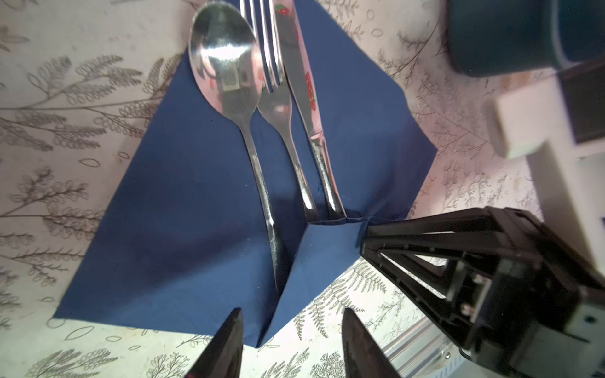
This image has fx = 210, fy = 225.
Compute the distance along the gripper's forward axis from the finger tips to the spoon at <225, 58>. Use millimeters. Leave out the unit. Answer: 58
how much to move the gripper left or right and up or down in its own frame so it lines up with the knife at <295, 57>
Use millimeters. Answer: right: 3, then up: 101
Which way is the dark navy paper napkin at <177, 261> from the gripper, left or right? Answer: left
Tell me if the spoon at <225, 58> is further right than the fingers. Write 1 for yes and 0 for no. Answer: 0
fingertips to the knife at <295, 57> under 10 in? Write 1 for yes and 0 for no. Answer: 1
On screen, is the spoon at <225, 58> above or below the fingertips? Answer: above
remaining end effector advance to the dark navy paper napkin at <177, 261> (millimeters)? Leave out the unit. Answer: 30
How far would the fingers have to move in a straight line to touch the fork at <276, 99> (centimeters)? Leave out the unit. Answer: 11.0
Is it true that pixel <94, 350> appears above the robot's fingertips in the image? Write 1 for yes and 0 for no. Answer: 0
